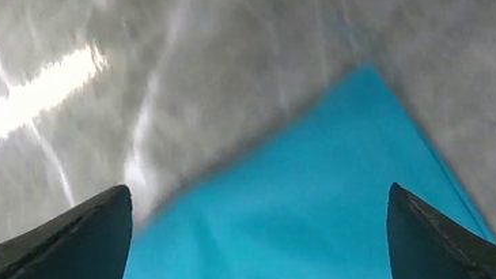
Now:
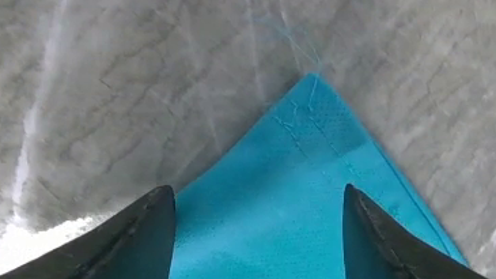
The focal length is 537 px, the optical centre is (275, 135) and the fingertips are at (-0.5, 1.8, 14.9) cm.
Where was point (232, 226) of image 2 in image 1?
[292, 187]
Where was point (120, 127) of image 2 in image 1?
[214, 93]
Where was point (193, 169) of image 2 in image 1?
[266, 133]
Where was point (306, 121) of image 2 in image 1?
[359, 105]
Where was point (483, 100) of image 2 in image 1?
out of view
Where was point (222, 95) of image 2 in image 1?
[293, 77]
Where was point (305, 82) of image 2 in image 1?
[358, 73]
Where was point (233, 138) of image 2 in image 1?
[298, 111]
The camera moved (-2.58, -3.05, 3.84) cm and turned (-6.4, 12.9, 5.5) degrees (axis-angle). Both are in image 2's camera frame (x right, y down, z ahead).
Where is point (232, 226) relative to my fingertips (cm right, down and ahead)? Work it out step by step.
Same point in image 1: (292, 187)
Lens distortion: small
Without the rotation = (292, 187) rotated by (6.4, -12.9, -5.5) degrees = (172, 131)
Parallax in y = 131 - 226 = -95 px
Pixels from centre = 131 - 135 = -4 px
Depth = (focal length * move down - pixels from centre * move ahead) / parallax = (537 * (-3.05) - (-4) * 3.84) / (-95) = (-1637.85 - (-15.36)) / (-95) = -1622.49 / (-95) = 17.1 cm
Right of the camera = (x - centre x) * depth / focal length = (232 - 275) * 17.1 / 537 = -1.4 cm
Down from the camera = (y - centre y) * depth / focal length = (226 - 135) * 17.1 / 537 = 2.9 cm
From the fingertips = (right, down, depth) - fingertips = (-1.4, 2.9, 17.1) - (-0.5, 1.8, 14.9) = (-0.9, 1.1, 2.2) cm
Between the fingers? no
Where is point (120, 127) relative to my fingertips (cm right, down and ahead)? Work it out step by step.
Same point in image 1: (214, 93)
Lens distortion: small
Without the rotation = (214, 93) rotated by (6.4, -12.9, -5.5) degrees = (77, 40)
Parallax in y = 40 - 127 = -87 px
Pixels from centre = 40 - 135 = -95 px
Depth = (focal length * move down - pixels from centre * move ahead) / parallax = (537 * (-3.05) - (-95) * 3.84) / (-87) = (-1637.85 - (-364.8)) / (-87) = -1273.05 / (-87) = 14.6 cm
Right of the camera = (x - centre x) * depth / focal length = (120 - 275) * 14.6 / 537 = -4.2 cm
Down from the camera = (y - centre y) * depth / focal length = (127 - 135) * 14.6 / 537 = -0.2 cm
From the fingertips = (right, down, depth) - fingertips = (-4.2, -0.2, 14.6) - (-0.5, 1.8, 14.9) = (-3.7, -2.0, -0.3) cm
Between the fingers? maybe
